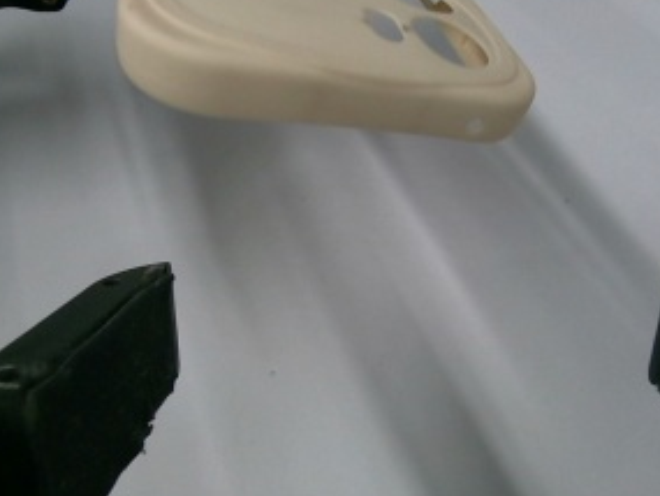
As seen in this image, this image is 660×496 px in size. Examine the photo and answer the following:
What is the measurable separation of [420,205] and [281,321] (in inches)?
2.77

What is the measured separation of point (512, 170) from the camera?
0.641 ft

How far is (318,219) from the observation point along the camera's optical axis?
20.9 cm

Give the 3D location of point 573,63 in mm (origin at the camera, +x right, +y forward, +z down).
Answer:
(107, 212, -81)

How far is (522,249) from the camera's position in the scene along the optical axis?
179 millimetres

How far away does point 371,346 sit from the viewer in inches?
6.99

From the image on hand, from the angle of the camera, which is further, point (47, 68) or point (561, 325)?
point (47, 68)

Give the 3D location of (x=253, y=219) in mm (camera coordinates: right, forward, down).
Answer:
(-32, 217, -12)

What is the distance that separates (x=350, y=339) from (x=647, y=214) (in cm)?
11.6

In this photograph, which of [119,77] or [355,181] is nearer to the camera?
[355,181]

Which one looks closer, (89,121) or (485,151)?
(485,151)

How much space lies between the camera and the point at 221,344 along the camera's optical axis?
194mm

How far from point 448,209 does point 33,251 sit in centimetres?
19.0

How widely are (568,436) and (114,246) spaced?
0.195 meters

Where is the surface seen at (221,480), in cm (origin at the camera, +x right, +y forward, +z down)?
(-3.6, 17.0, 7.7)

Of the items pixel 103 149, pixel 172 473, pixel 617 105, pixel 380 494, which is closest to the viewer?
pixel 380 494

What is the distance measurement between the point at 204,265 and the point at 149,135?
88 millimetres

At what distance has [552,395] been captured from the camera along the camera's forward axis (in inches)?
6.08

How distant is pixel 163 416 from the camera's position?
0.186 metres

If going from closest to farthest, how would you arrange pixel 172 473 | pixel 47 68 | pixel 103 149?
pixel 172 473, pixel 103 149, pixel 47 68

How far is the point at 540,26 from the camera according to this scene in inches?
8.92

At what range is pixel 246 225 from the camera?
216 millimetres

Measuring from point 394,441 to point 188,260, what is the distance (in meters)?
0.112
